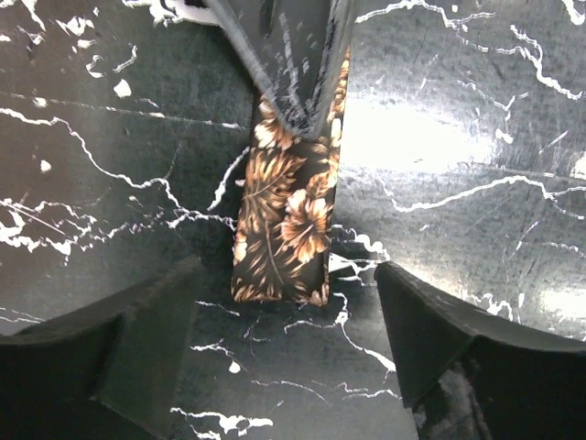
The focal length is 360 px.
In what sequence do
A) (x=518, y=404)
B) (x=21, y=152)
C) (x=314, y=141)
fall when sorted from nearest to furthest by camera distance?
(x=518, y=404) → (x=314, y=141) → (x=21, y=152)

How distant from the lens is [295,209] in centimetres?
13.5

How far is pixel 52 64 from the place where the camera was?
0.485ft

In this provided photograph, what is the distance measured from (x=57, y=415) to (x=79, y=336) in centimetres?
1.3

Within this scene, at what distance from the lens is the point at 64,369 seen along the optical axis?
63mm

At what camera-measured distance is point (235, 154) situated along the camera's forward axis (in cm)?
15.6

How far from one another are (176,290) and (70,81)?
4.15 inches

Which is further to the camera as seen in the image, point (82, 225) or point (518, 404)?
point (82, 225)

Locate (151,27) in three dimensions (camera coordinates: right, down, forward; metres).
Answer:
(-0.059, -0.081, 0.146)

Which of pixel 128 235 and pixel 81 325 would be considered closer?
pixel 81 325

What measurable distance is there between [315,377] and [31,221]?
0.496ft

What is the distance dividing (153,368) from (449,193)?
0.447ft

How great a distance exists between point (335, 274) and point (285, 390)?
64 mm

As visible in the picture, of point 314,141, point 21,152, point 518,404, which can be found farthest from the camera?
point 21,152

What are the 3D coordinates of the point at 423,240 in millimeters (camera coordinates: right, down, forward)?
(59, 8, 164)

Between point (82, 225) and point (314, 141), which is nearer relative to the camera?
point (314, 141)

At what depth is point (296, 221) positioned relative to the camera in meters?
0.14

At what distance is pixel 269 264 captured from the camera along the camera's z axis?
137 millimetres

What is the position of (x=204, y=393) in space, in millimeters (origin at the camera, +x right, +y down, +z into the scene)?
(-45, 85, 176)

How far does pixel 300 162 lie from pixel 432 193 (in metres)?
0.07

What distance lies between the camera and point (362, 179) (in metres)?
0.16

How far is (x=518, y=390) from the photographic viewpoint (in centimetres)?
6.0

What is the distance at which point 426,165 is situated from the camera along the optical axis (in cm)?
15.8
